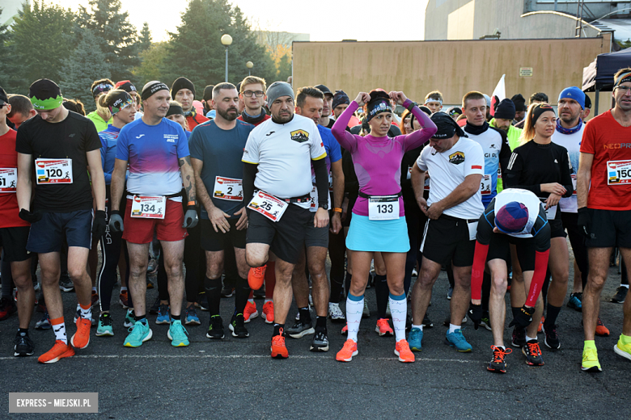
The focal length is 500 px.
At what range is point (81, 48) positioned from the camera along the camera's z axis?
3209 centimetres

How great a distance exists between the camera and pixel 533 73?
22938 millimetres

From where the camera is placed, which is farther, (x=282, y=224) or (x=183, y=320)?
(x=183, y=320)

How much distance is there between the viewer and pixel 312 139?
163 inches

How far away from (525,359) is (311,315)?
215 centimetres

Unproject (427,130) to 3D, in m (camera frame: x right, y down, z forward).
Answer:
(0.94, -0.67, 4.18)

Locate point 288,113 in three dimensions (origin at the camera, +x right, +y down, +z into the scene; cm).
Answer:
(-22, -79, 405)

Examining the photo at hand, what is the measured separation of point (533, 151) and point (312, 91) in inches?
81.1

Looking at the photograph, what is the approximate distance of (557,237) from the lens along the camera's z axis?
14.3 feet

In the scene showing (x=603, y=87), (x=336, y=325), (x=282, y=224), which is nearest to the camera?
(x=282, y=224)

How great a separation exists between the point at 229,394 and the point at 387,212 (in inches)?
73.2

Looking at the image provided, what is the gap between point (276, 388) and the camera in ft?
11.7

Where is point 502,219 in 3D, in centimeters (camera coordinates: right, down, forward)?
(137, 7, 364)

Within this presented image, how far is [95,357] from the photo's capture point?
4.09m

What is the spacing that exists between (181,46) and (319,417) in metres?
38.2

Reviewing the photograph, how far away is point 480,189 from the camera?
15.7 feet

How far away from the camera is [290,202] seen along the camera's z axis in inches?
163

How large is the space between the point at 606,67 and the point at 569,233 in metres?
4.09

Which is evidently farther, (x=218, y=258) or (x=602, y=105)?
(x=602, y=105)

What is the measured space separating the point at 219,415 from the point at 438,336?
2.33 m

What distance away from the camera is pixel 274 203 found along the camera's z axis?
161 inches

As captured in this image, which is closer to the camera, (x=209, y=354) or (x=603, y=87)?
(x=209, y=354)

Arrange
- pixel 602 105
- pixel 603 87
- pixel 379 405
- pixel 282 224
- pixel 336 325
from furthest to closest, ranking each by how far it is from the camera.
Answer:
pixel 602 105
pixel 603 87
pixel 336 325
pixel 282 224
pixel 379 405
